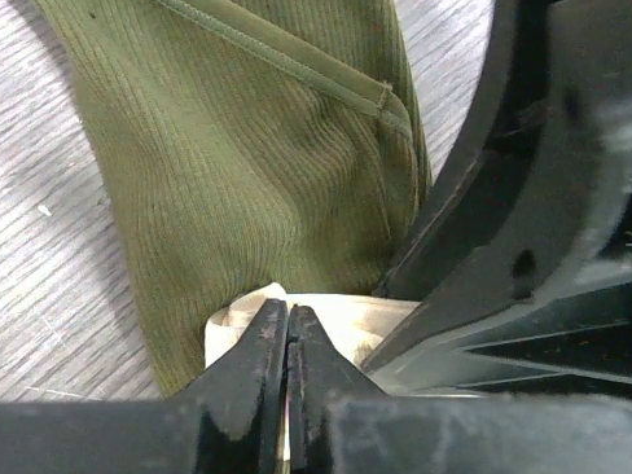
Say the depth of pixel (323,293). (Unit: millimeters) Around 161 mm.
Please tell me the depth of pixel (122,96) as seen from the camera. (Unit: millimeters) Around 138 mm.
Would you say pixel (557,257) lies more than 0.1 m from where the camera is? Nope.
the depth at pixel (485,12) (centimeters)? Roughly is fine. Around 20 cm.
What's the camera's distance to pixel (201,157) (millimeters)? Around 143 mm.
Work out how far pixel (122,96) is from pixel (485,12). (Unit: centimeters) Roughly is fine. Around 13 cm.
